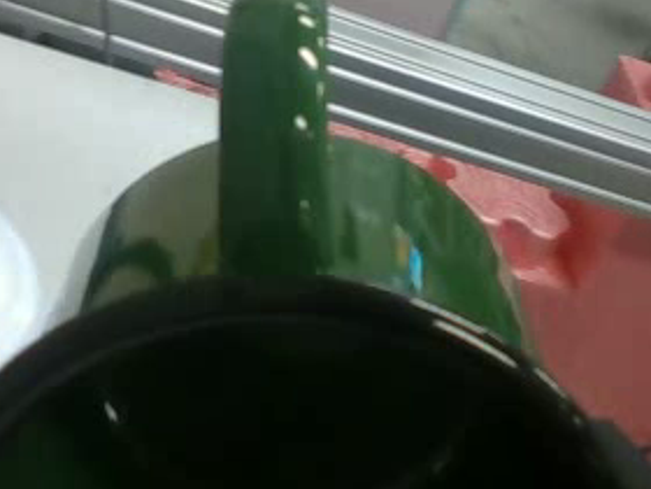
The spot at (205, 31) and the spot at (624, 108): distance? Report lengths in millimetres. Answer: About 369mm apart.
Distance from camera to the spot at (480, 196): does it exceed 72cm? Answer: Yes.
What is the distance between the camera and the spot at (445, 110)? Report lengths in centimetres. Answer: Roughly 109.1cm from the viewpoint.
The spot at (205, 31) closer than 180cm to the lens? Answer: Yes.
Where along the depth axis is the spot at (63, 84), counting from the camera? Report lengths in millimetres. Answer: The spot at (63, 84) sits about 771mm away.
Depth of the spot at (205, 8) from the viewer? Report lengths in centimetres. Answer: Looks like 101.1cm.
